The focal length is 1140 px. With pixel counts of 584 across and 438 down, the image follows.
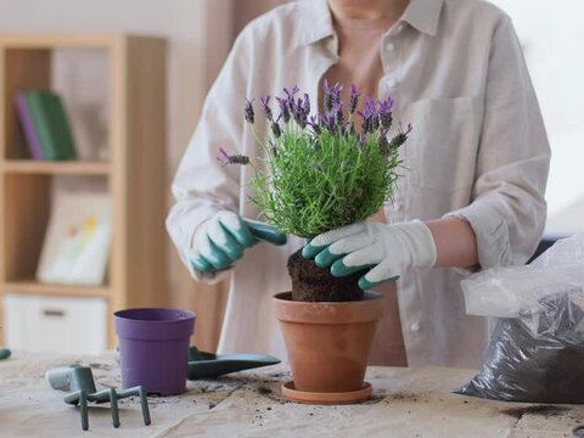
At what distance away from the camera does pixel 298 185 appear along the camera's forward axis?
1471 mm

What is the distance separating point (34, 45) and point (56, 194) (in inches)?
21.6

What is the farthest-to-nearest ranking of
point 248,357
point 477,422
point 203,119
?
point 203,119
point 248,357
point 477,422

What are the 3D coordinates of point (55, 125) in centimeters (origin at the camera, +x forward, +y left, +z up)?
(359, 74, 29)

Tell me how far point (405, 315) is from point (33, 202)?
2083mm

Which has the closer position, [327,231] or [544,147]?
[327,231]

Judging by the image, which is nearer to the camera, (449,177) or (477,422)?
(477,422)

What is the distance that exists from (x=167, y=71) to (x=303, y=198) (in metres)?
2.21

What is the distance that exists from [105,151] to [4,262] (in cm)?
47

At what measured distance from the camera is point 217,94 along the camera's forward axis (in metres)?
2.08

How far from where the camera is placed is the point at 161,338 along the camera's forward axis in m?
1.55

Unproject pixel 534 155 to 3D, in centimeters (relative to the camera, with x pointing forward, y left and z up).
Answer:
(193, -41, 11)

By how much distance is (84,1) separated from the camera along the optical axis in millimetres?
3738

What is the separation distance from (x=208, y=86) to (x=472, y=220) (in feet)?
6.04

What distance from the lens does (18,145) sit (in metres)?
3.64

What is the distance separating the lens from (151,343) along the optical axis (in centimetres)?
155

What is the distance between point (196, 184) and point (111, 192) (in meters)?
1.51

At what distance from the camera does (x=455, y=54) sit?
6.41 feet

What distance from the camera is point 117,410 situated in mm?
1401

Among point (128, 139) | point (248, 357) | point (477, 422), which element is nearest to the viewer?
point (477, 422)

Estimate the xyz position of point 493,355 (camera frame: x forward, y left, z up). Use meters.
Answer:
(1.54, -0.27, -0.18)

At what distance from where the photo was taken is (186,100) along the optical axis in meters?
3.59

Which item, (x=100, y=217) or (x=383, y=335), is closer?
(x=383, y=335)
